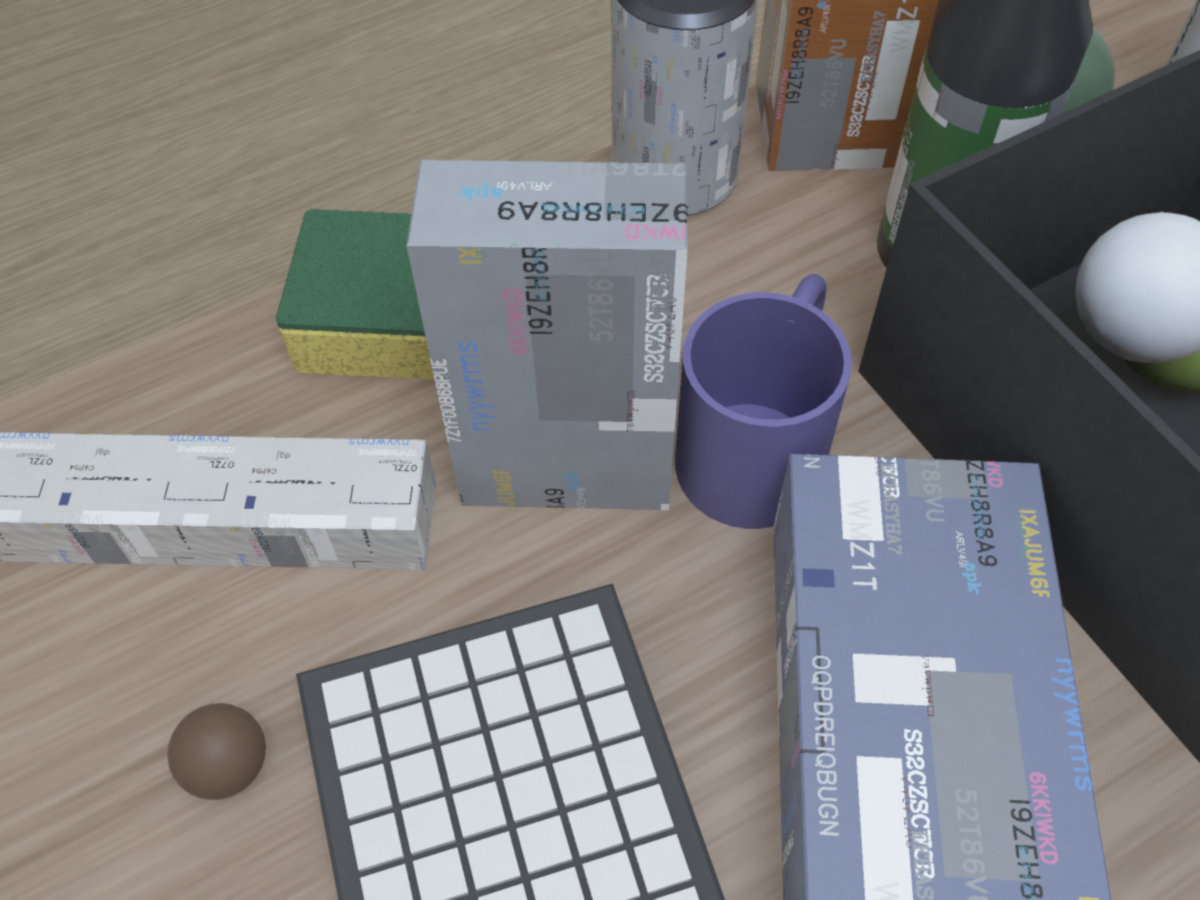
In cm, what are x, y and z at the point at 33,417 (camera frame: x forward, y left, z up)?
(56.0, 26.0, 1.5)

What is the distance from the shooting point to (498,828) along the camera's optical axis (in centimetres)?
44.2

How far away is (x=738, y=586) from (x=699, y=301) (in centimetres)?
15.4

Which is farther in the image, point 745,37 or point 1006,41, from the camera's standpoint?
point 745,37

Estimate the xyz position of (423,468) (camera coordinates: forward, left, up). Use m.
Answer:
(0.503, 0.073, -0.008)

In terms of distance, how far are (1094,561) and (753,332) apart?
0.161 metres

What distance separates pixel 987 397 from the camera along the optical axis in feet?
1.590

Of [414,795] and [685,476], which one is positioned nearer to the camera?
[414,795]

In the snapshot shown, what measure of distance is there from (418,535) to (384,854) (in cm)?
12.5

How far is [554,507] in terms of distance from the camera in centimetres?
53.0

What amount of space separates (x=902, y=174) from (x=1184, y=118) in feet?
0.403

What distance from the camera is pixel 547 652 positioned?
0.476m

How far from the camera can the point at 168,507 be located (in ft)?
1.612

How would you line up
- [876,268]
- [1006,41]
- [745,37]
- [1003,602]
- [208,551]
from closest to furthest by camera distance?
1. [1003,602]
2. [1006,41]
3. [208,551]
4. [745,37]
5. [876,268]

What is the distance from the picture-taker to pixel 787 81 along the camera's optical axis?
59.0 cm

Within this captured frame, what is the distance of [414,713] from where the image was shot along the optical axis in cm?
46.3

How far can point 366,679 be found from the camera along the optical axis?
1.554 ft
